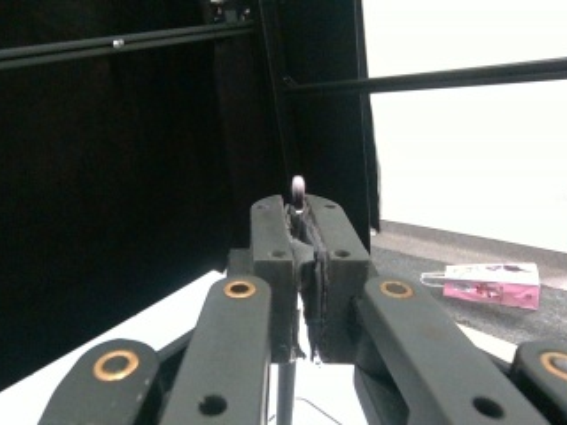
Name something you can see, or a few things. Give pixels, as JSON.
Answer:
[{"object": "rod", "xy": [296, 190]}]

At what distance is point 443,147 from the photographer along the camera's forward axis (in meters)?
1.701

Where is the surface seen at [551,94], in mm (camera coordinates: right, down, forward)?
(901, -398, 1357)

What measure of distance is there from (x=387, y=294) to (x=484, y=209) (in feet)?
5.941

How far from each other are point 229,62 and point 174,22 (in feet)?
0.660

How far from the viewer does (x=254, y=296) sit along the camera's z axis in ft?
0.227

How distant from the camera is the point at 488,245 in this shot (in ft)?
5.644

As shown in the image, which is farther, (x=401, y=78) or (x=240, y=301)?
(x=401, y=78)

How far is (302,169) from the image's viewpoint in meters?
1.479

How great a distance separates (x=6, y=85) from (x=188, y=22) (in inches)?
20.81

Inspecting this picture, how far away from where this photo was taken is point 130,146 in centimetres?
109.5

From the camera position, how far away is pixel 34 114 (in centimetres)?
90.9

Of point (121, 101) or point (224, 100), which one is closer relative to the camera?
point (121, 101)

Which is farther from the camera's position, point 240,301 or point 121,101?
point 121,101

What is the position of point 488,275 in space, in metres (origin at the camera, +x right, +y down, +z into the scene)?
(0.745, 0.230, 1.460)

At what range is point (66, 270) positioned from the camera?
1.046 meters

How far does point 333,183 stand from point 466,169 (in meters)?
0.619

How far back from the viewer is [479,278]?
57.40 inches
